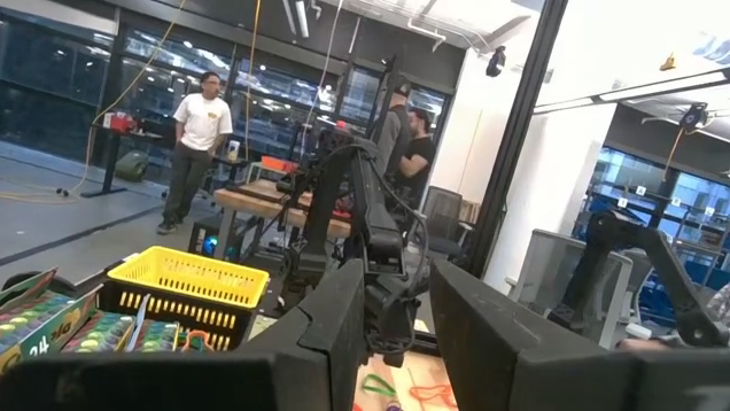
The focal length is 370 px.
The spot at (675, 137) to the spot at (257, 71), how far in meters? Answer in JSON.
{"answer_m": 4.87}
Depth estimate for the spot at (116, 210), please. (in meters) Answer in JSON.
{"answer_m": 3.70}
Camera distance of the spot at (241, 66) in meters? Answer in JSON.
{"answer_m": 4.13}
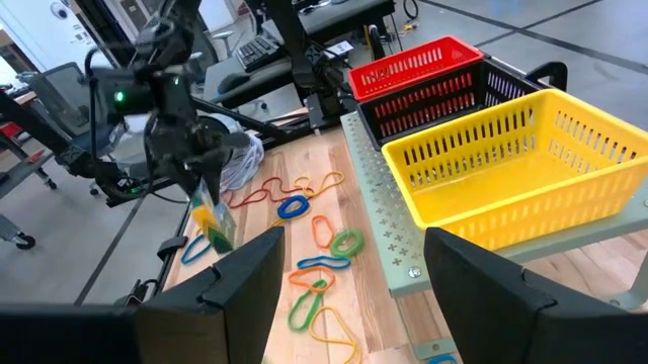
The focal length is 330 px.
The spot at (63, 186) to the spot at (622, 59), how far in meters? Answer in JSON.
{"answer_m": 5.45}
Depth estimate for the spot at (63, 186), please. (in meters) Answer in JSON.
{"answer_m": 3.85}
Camera distance of the spot at (480, 91) in meters? Answer in JSON.
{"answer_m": 0.38}
